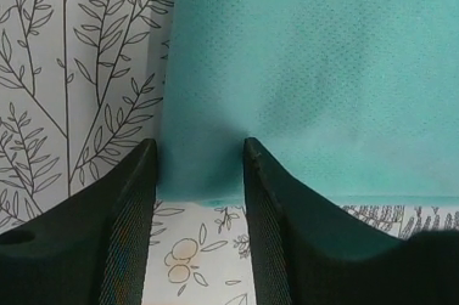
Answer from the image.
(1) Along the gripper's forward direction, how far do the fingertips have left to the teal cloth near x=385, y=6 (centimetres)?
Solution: 3.5
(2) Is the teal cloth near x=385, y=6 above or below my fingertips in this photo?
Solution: above
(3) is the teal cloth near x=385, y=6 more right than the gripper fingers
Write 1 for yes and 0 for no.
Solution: 1
